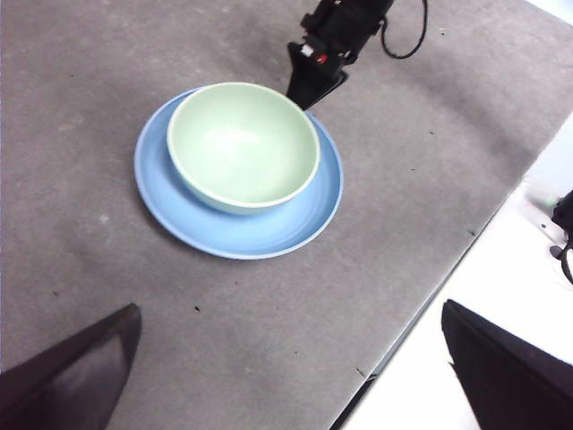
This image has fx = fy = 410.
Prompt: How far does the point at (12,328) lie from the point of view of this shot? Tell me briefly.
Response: That's 34.1 centimeters.

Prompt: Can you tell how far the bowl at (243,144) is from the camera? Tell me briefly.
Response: The depth is 45.1 centimeters.

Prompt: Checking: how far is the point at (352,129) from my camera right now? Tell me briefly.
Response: Estimated at 54.1 centimeters.

